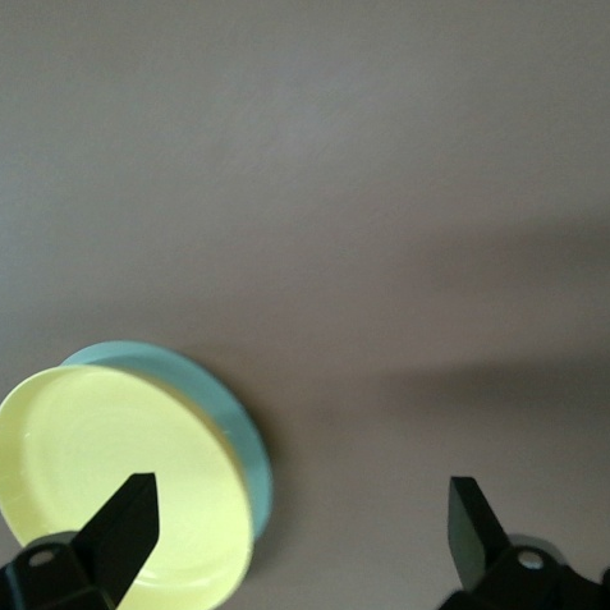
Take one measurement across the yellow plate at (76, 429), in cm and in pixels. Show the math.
True span ≈ 18.1 cm
Opposite edges: (4, 401), (245, 569)
Span in pixels = √((245 - 4)² + (569 - 401)²) = 294 px
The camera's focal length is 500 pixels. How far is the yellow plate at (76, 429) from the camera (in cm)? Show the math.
Depth = focal length × true span / span in pixels = 500 × 18.1 / 294 = 30.8 cm
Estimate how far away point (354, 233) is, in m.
0.264
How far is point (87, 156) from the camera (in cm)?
29.1
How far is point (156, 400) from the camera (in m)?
0.305
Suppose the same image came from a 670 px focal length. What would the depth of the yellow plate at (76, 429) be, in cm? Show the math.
Depth = focal length × true span / span in pixels = 670 × 18.1 / 294 = 41.2 cm
